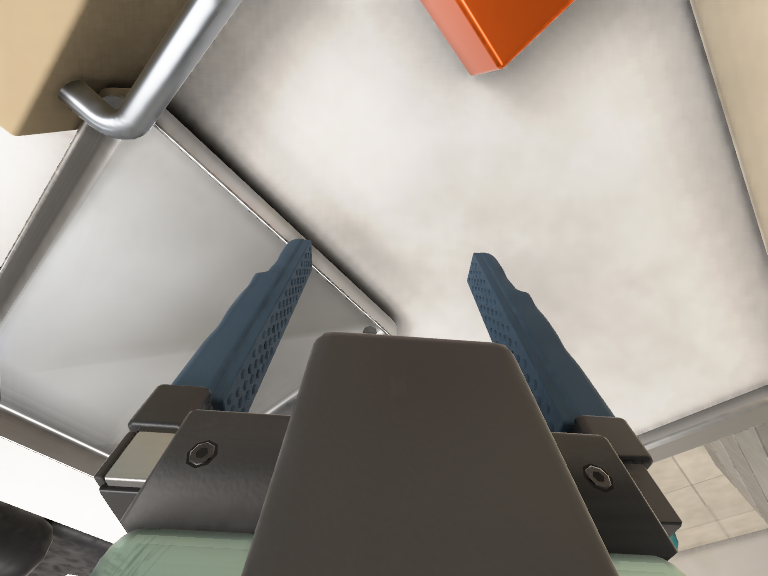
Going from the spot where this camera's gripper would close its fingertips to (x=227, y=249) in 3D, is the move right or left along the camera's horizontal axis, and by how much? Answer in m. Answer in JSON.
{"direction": "left", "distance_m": 0.101}

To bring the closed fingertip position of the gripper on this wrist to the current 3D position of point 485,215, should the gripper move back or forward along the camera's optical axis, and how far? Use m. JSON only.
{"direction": "forward", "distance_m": 0.024}

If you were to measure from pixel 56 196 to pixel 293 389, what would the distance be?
19.0cm

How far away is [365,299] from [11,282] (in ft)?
0.75

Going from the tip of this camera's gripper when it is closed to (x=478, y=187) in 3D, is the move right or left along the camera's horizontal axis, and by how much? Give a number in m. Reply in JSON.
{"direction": "right", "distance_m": 0.050}

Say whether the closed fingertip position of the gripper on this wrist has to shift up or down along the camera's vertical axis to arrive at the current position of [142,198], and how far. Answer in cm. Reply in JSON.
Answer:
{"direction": "up", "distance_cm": 3.8}

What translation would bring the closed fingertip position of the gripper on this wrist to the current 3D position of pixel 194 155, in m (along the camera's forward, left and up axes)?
(-0.010, 0.096, 0.050)

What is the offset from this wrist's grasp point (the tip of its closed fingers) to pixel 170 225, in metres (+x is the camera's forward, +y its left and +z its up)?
(0.028, 0.132, 0.024)

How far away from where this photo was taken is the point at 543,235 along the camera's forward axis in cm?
19.8

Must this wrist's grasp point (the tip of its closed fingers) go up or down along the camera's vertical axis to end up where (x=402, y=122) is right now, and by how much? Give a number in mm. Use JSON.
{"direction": "up", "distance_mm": 71}

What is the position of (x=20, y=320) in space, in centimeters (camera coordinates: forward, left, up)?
(23.5, 26.1, -2.3)

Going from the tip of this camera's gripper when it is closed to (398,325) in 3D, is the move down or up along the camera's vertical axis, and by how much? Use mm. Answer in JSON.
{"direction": "down", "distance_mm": 41}

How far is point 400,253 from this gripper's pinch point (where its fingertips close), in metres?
0.04

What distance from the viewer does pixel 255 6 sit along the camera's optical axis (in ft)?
0.48

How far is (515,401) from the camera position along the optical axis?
41 millimetres

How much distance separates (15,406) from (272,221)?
311 millimetres

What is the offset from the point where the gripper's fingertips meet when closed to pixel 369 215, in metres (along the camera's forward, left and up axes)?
(0.026, 0.012, 0.029)

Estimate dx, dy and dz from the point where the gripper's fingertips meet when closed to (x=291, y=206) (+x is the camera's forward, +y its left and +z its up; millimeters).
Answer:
(24, 58, 34)

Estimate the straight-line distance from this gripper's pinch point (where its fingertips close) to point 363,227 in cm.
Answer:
4.1

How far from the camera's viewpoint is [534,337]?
4.15 inches
